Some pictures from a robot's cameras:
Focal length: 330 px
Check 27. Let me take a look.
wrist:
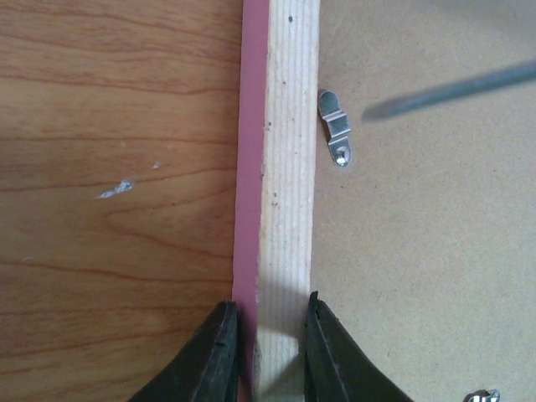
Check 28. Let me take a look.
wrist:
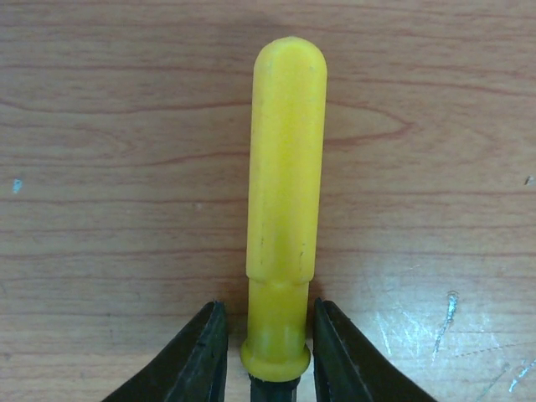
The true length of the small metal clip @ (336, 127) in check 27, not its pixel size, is one inch.
